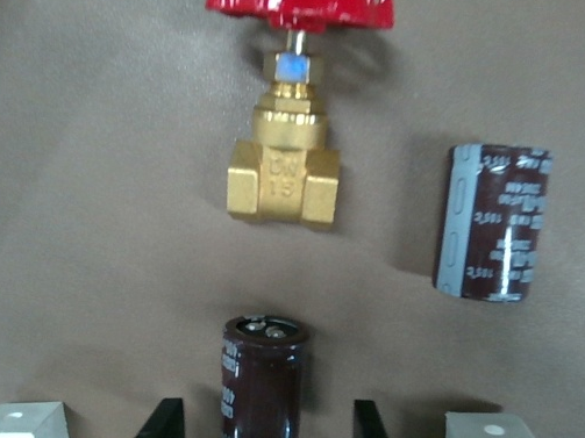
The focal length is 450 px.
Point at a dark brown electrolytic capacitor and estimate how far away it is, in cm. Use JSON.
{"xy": [259, 410], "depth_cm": 14.2}
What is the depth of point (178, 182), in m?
0.162
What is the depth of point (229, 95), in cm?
15.5
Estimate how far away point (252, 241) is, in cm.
16.4
